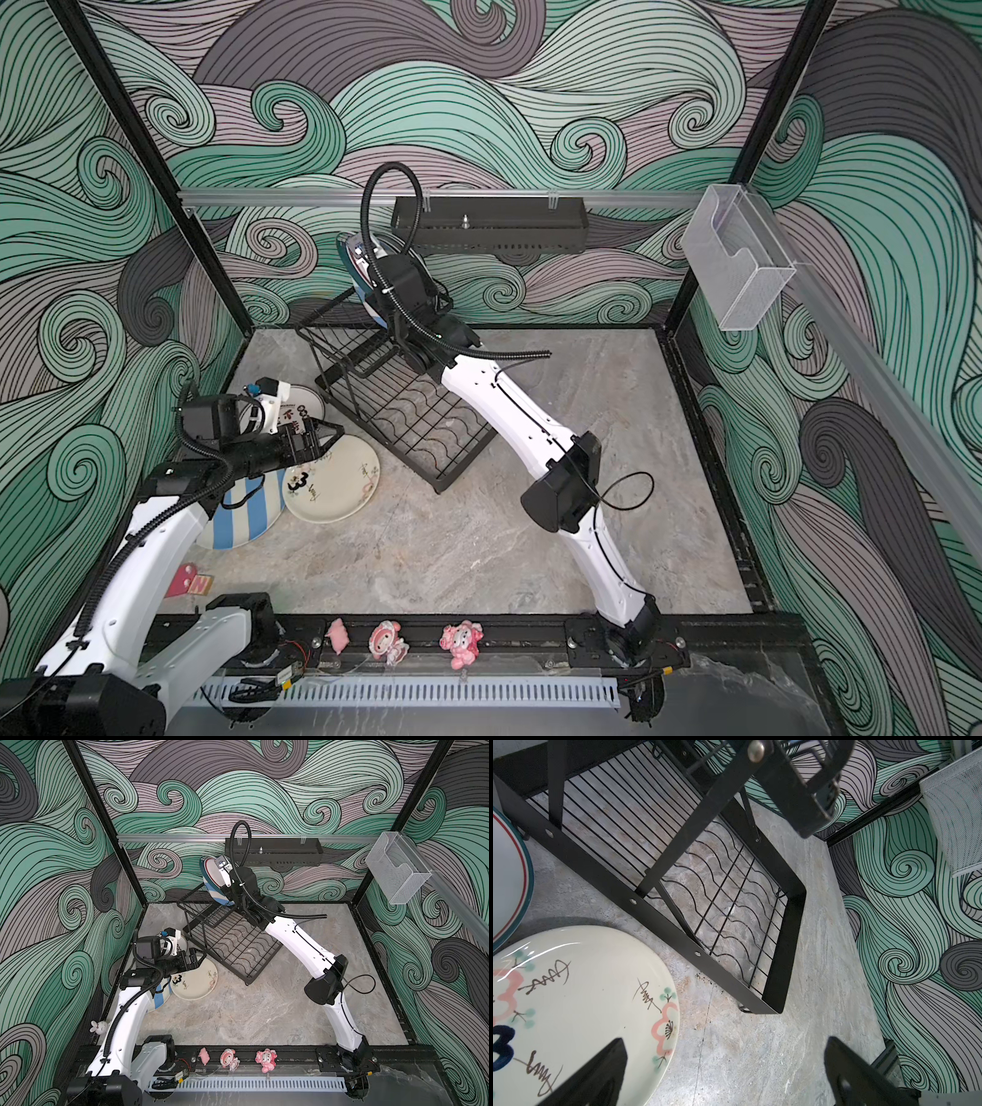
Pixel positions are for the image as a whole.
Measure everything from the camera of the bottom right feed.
Prompt: What distance lies between the cream plate seen at (x=563, y=1009) and the tips of the gripper?
Response: roughly 20.6 centimetres

